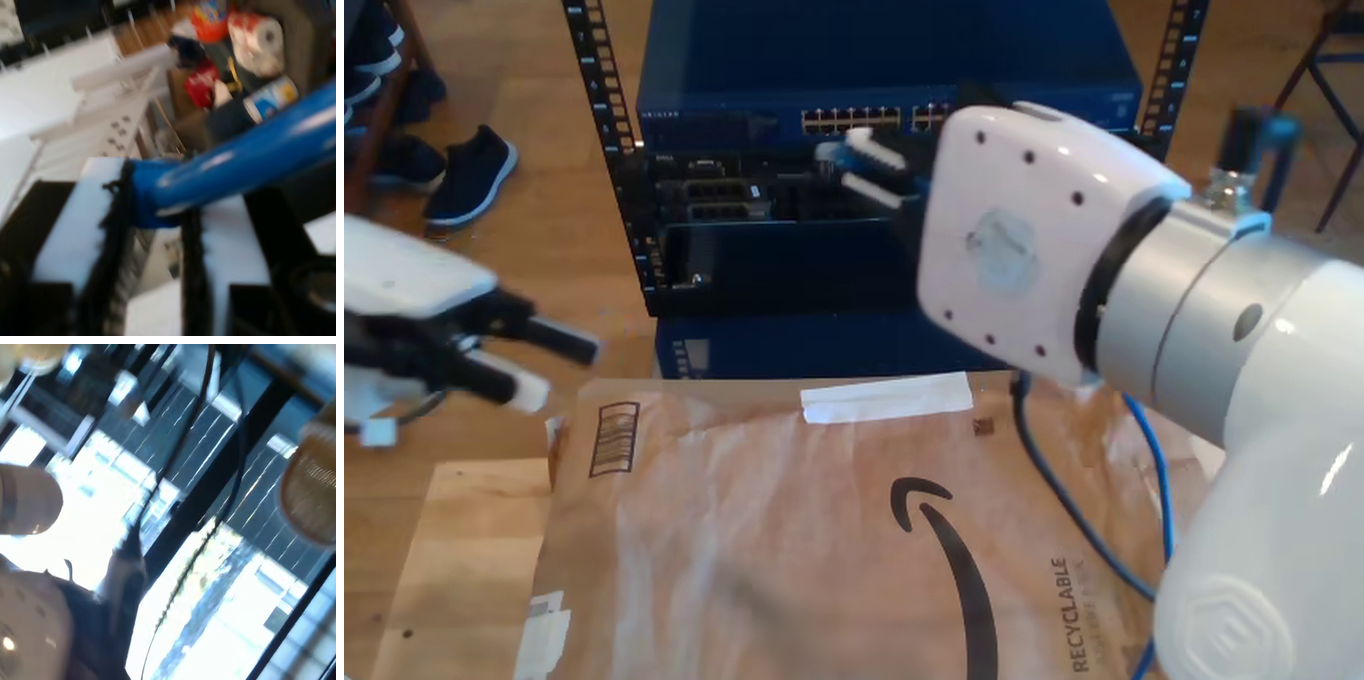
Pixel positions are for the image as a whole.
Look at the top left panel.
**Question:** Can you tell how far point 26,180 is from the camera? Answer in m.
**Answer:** 3.816

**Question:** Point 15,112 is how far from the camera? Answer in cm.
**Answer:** 402.2

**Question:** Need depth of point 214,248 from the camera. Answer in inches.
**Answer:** 2.9

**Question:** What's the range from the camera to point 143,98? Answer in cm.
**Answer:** 415.0

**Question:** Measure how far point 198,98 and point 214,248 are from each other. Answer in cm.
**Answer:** 349.0

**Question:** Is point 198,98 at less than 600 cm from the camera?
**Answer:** yes

